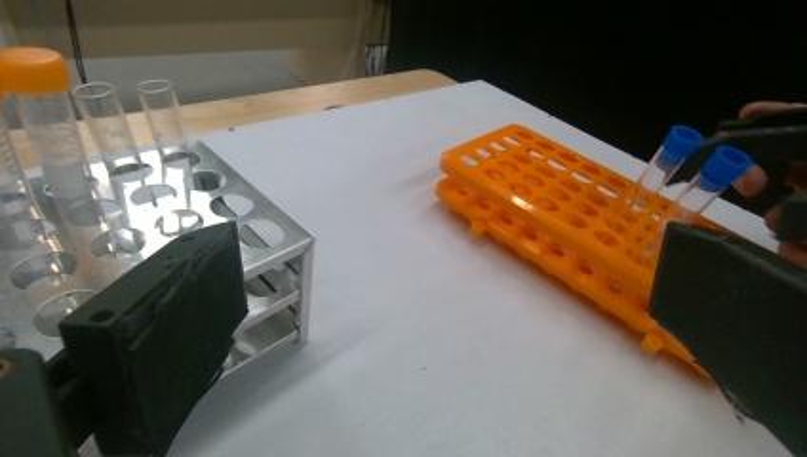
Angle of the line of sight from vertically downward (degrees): 51
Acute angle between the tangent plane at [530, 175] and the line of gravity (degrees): 84
